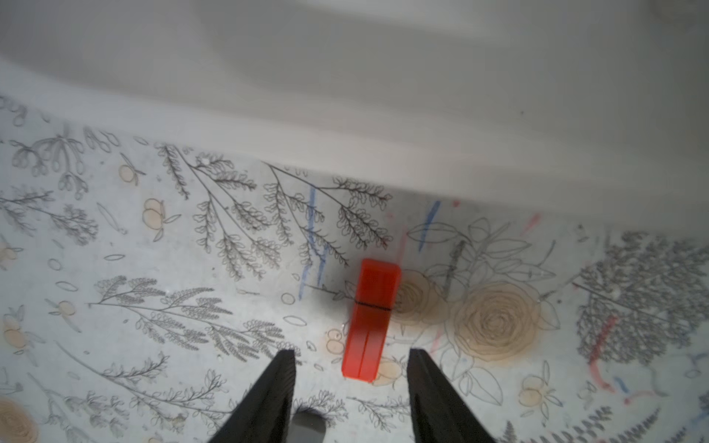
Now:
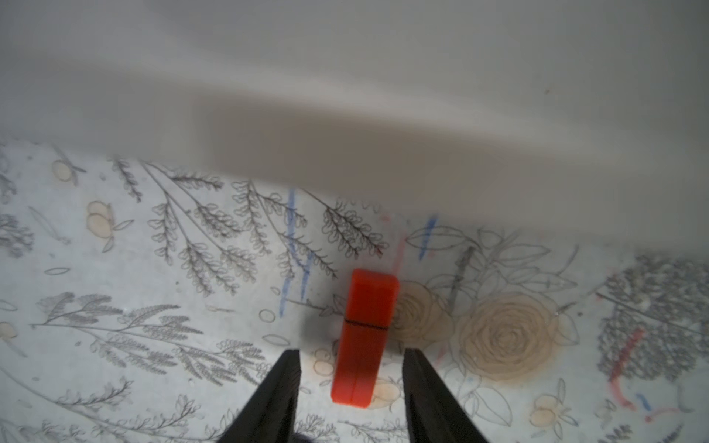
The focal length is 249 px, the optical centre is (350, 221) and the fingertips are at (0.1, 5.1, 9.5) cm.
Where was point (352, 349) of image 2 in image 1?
[360, 329]
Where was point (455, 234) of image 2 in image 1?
[449, 230]
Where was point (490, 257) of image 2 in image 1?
[479, 250]
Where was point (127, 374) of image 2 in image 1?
[165, 350]
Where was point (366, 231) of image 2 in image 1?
[373, 226]
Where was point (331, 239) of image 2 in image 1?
[344, 233]
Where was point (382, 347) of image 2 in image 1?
[386, 328]
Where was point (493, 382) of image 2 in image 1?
[485, 362]
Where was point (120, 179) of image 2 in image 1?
[172, 180]
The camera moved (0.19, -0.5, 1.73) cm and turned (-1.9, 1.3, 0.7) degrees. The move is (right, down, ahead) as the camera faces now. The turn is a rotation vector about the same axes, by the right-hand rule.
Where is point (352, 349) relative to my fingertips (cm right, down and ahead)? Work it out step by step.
Match in image 1: (360, 329)
Lens distortion: small
With the camera's turn undone = (360, 329) rotated by (1.9, -1.3, -0.7) degrees = (355, 319)
Shift in y = 319 − 349 = -30 px
Pixels from centre = 319 − 221 = 98 px
Depth = (focal length × move down − pixels from centre × move ahead) / shift = (249 × (-0.5) − 98 × 1.73) / (-30) = (-124.5 − 169.54) / (-30) = -294.04 / (-30) = 9.8 cm
Right of the camera ≈ 0.1 cm
Down from the camera ≈ 4.7 cm
Offset = (right, down, depth) − fingertips = (0.1, 4.7, 9.8) − (0.1, 5.1, 9.5) = (0.0, -0.4, 0.3) cm
If I closed now, would that point be between the fingertips? yes
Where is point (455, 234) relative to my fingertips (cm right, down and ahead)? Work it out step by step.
Match in image 1: (449, 230)
Lens distortion: small, but non-square pixels can throw off triangulation
Estimated depth ≈ 8.8 cm
Right of the camera = (x − centre x) × depth / focal length = (455 − 350) × 8.8 / 249 = 3.7 cm
Down from the camera = (y − centre y) × depth / focal length = (234 − 221) × 8.8 / 249 = 0.5 cm
Offset = (right, down, depth) − fingertips = (3.7, 0.5, 8.8) − (0.1, 5.1, 9.5) = (3.6, -4.6, -0.7) cm
If I closed now, would that point be between the fingertips? no
